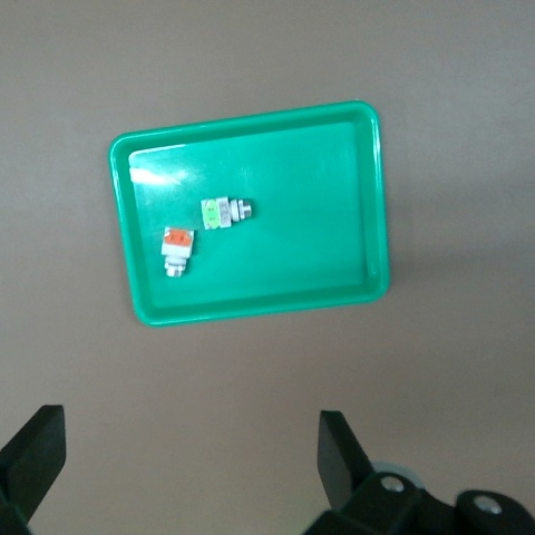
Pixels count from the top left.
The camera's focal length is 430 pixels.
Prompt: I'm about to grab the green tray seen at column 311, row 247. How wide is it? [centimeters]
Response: 33.8 centimeters

